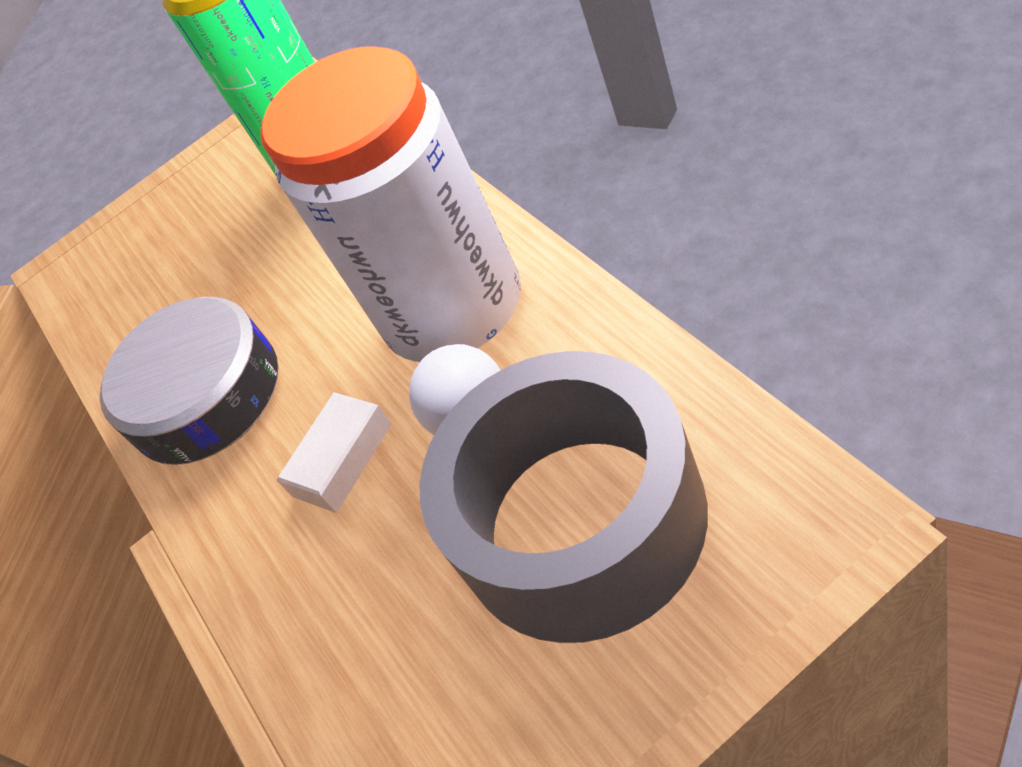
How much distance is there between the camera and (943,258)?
7.692 feet

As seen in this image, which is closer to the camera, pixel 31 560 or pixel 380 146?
pixel 380 146

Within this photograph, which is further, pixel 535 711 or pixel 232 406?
pixel 232 406

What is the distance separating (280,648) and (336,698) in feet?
0.124

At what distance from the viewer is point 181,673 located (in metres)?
0.800

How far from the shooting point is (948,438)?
2091 millimetres

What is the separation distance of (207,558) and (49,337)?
0.218 meters

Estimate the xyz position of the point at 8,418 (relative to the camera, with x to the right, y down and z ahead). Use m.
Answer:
(-0.313, 0.021, 0.658)

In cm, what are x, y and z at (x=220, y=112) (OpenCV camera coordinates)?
(-100.6, -93.9, 366.1)

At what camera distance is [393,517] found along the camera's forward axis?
1.528ft

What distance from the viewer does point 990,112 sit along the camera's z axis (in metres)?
2.549

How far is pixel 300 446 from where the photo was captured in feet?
1.585

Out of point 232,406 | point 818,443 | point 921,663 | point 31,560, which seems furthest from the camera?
point 31,560

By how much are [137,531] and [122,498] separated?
2.9 cm

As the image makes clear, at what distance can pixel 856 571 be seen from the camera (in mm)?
385

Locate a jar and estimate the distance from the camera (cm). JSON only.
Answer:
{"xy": [392, 200], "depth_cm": 42.5}

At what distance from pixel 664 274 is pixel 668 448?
7.330ft

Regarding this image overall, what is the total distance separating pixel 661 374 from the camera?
46.5cm

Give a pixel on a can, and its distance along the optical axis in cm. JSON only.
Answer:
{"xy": [189, 380], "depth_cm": 50.8}
